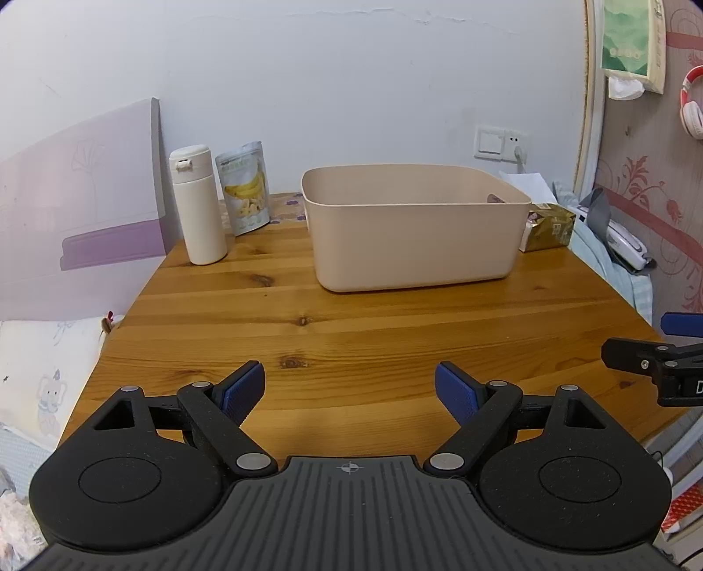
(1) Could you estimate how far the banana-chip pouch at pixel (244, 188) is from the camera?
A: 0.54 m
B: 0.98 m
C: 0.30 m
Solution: A
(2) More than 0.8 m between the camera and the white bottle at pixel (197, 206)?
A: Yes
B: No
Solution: B
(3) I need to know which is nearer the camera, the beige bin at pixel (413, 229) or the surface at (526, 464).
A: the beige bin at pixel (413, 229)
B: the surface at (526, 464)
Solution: B
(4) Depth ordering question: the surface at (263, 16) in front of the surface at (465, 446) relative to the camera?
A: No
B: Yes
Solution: A
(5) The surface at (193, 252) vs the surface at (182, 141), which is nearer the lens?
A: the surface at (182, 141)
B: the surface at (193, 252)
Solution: B
